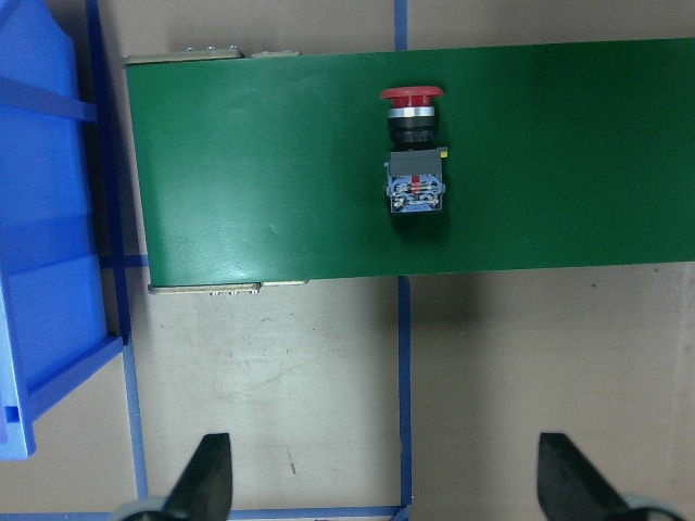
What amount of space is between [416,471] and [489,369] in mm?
115

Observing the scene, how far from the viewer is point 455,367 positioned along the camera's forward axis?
0.440m

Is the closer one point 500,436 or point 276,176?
point 276,176

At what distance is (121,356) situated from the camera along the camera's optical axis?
43.7 cm

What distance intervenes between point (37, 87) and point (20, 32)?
3.4 centimetres

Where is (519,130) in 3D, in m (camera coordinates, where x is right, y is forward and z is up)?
(0.114, 0.339, 0.089)

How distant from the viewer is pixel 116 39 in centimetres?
39.4

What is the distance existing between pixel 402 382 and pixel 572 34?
1.037ft

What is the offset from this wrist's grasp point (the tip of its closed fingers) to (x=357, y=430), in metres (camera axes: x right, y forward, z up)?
(-0.006, 0.290, -0.093)

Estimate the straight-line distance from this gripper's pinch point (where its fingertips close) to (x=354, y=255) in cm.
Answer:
20.3

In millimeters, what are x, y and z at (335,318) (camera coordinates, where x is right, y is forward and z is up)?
(-13, 432, -48)

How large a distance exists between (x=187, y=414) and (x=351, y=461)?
0.501 feet

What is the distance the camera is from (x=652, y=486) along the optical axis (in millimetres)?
460

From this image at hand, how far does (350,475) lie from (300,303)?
6.57 inches

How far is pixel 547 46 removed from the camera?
330 mm

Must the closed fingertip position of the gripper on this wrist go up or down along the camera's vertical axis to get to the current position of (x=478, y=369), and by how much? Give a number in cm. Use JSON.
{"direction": "down", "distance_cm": 3.6}

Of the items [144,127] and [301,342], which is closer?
[144,127]

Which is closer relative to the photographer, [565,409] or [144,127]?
[144,127]

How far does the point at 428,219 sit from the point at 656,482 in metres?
0.342

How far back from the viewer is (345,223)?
1.148ft

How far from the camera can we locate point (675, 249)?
35.1cm

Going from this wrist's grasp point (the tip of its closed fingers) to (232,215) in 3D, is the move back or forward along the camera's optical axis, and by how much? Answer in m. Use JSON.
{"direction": "forward", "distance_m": 0.189}

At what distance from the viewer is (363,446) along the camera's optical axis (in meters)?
0.453

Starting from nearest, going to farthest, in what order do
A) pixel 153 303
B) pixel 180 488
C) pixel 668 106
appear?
pixel 180 488 < pixel 668 106 < pixel 153 303

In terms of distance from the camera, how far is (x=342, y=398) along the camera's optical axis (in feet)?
1.460

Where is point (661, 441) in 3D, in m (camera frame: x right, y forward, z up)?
(0.281, 0.453, -0.161)

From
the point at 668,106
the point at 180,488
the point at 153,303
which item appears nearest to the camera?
the point at 180,488
